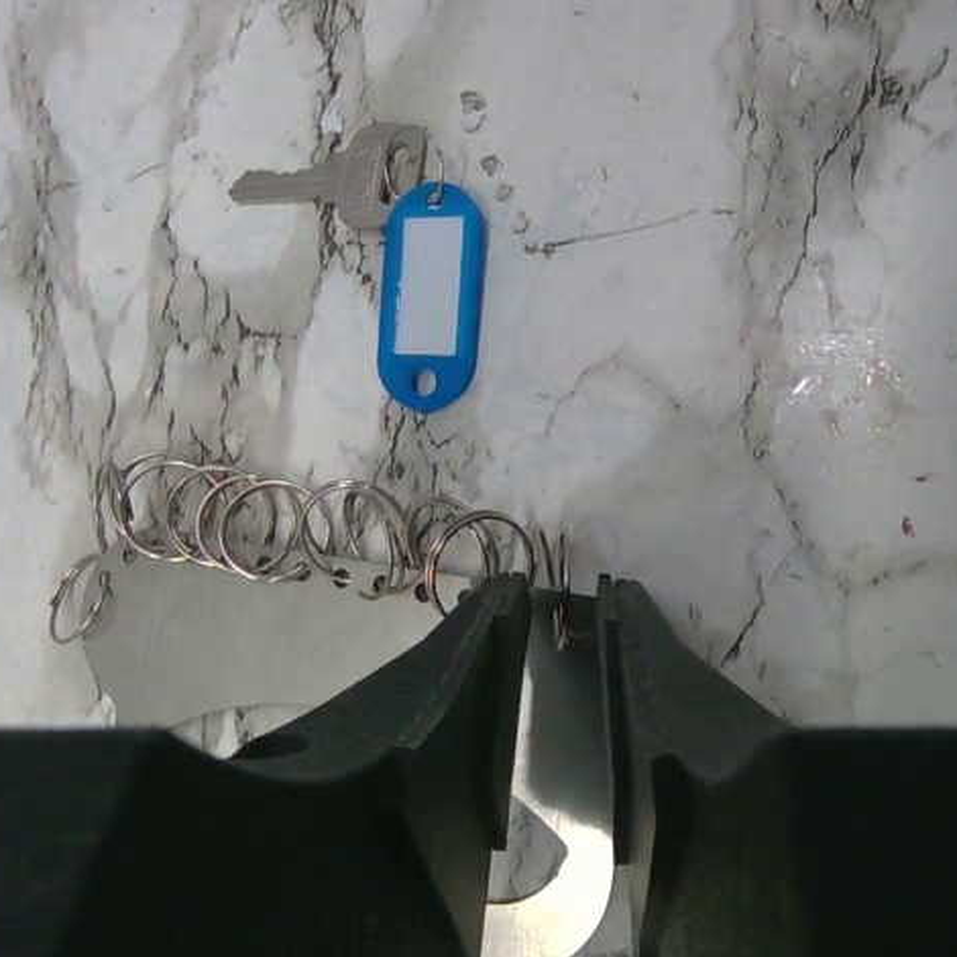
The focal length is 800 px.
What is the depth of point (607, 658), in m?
0.125
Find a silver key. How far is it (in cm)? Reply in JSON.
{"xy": [375, 167], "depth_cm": 17.8}
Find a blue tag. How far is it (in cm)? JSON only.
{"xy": [434, 259], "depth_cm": 17.0}
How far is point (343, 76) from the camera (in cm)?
18.5
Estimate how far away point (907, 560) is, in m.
0.141
